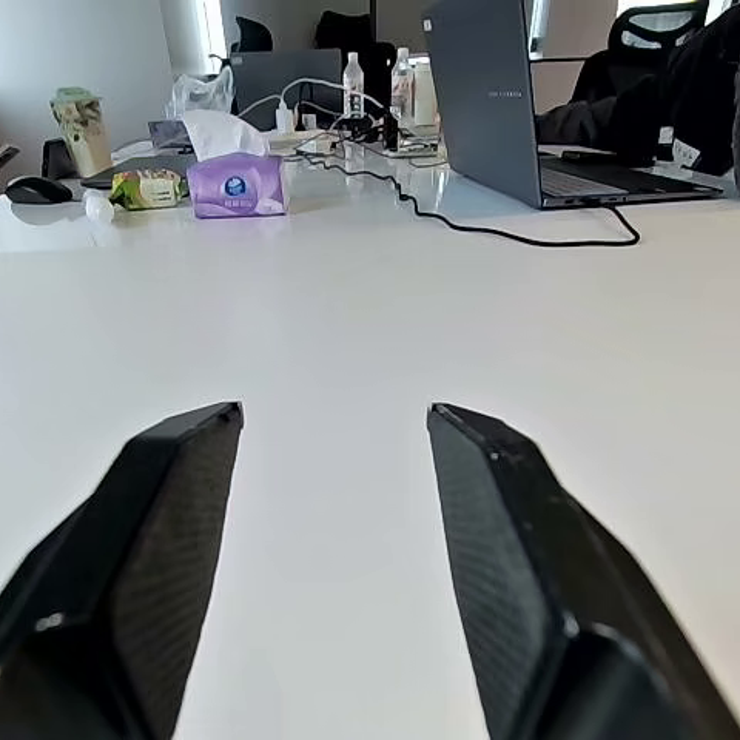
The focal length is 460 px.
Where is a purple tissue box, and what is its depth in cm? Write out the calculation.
Location: (233, 185)
Opposite edges: (191, 188), (283, 182)
Size in pixels = sqrt((283 - 191)^2 + (188 - 182)^2) = 92 px
True size: about 11.5 cm
Distance = focal length * true size / size in pixels = 460 * 11.5 / 92 = 57.5 cm
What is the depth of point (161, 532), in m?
0.063
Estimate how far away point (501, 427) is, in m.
0.079
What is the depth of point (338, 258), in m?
0.473
